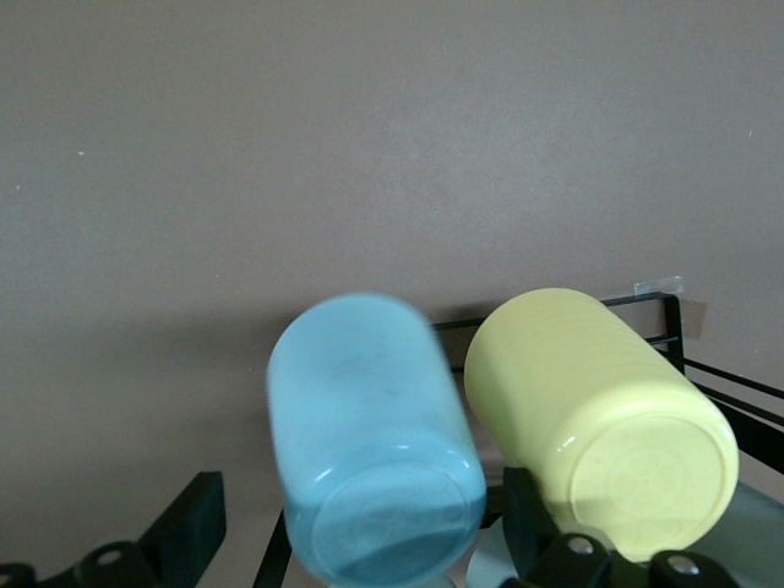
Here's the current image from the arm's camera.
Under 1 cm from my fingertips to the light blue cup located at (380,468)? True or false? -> False
